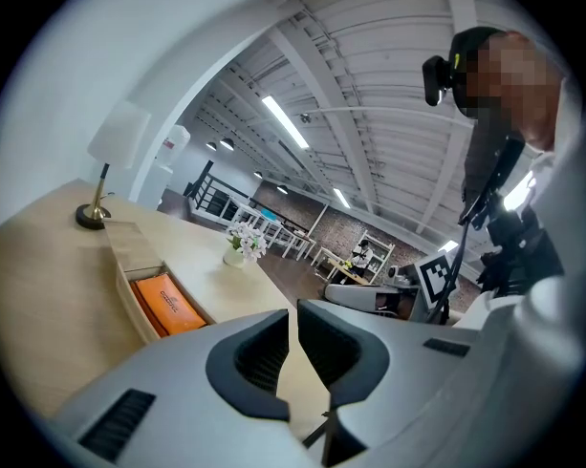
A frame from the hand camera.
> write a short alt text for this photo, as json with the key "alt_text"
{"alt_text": "fisheye view past a gripper's jaws of a wooden table with a lamp, white flowers and an orange item in a box, in a large room with a white beamed ceiling"}
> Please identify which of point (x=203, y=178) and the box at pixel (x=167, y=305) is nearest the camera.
That would be the box at pixel (x=167, y=305).
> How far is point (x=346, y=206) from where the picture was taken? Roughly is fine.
Roughly 16 feet from the viewpoint.
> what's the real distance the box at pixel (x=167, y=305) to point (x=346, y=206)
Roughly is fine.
Around 18 feet.
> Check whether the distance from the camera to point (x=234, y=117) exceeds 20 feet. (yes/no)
No
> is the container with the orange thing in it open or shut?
open
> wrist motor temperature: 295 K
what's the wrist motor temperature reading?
295 K
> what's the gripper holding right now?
nothing, its jaws are empty
